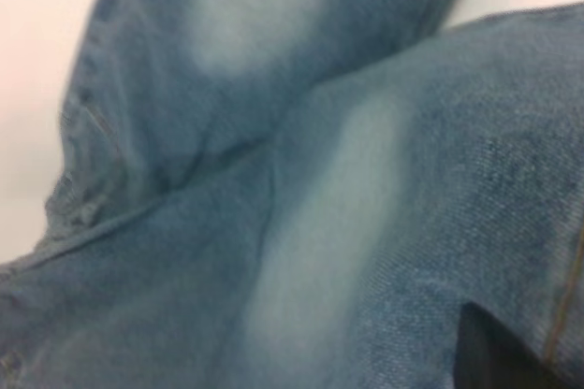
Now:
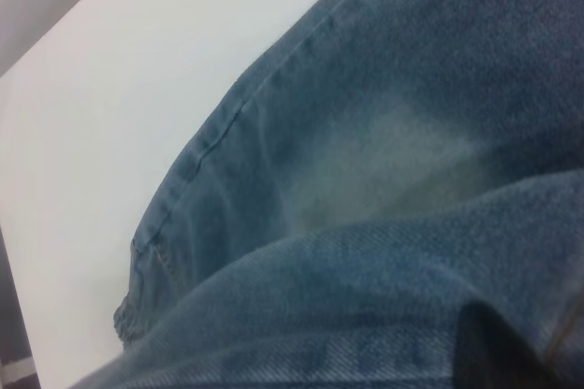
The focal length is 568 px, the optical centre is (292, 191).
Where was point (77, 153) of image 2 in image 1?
out of view
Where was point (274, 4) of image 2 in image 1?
out of view
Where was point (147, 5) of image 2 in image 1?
out of view
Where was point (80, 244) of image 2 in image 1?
out of view
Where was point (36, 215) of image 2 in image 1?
out of view
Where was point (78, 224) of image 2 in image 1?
out of view
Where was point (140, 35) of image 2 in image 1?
out of view
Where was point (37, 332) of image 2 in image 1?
out of view
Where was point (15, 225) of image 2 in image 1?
out of view
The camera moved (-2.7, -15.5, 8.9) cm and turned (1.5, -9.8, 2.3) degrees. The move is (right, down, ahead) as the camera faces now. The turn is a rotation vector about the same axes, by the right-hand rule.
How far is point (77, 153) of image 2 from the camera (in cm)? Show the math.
Match in image 1: out of view, so can't triangulate
Depth by eye: about 56.6 cm
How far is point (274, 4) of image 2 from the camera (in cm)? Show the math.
Match in image 1: out of view, so can't triangulate
Depth by eye: about 34.0 cm
